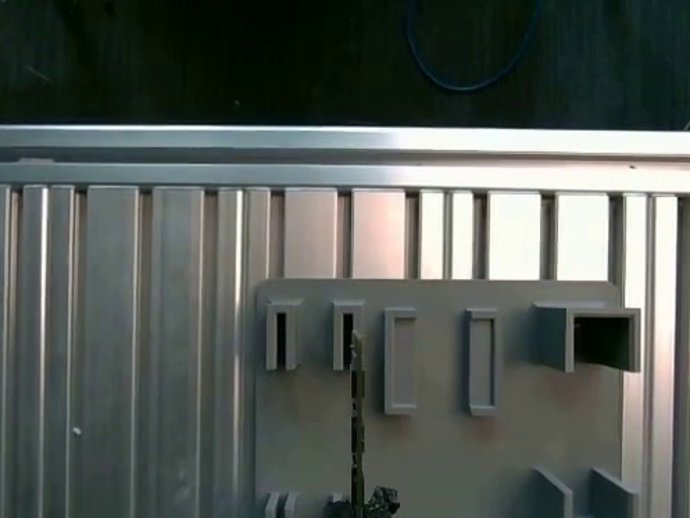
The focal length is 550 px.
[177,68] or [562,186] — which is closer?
[562,186]

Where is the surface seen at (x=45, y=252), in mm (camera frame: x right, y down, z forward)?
(-179, -4, 320)

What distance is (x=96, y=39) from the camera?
113.8cm

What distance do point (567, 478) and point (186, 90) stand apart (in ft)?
3.433

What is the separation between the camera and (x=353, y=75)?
44.86 inches

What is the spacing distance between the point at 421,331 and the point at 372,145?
111 millimetres

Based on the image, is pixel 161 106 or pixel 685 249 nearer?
pixel 685 249

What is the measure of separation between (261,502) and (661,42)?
1.235 m

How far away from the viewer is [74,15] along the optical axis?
3.743ft

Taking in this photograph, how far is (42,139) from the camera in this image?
0.324 m

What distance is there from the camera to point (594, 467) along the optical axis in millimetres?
312

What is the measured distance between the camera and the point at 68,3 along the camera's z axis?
1.143 meters

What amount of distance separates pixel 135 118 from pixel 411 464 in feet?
3.364

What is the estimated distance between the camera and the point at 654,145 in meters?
0.330

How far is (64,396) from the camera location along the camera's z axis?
0.315 meters

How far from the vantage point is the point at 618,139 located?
33.0 centimetres

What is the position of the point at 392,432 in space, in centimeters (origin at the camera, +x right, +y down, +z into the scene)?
(2.7, 10.0, 31.1)

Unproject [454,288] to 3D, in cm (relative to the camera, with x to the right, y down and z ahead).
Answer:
(6.2, 1.7, 31.6)

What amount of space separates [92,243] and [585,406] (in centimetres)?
30.2

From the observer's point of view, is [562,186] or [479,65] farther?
[479,65]

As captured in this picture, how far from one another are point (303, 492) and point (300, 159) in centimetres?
19.4
